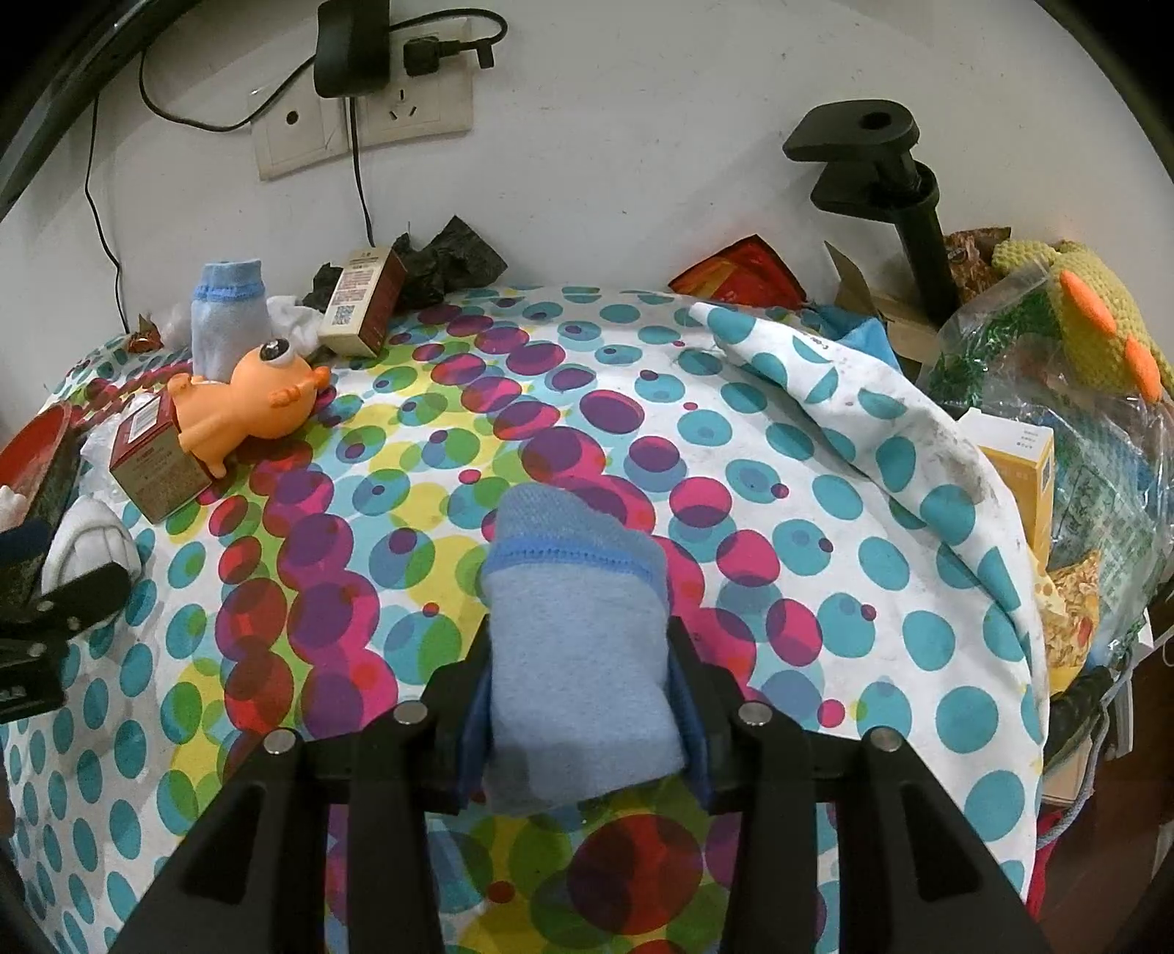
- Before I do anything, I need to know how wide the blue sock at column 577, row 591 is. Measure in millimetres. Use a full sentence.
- From the image, the width of the blue sock at column 577, row 591 is estimated at 38 mm.
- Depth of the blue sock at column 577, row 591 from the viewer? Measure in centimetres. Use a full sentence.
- The camera is separated from the blue sock at column 577, row 591 by 9 cm.
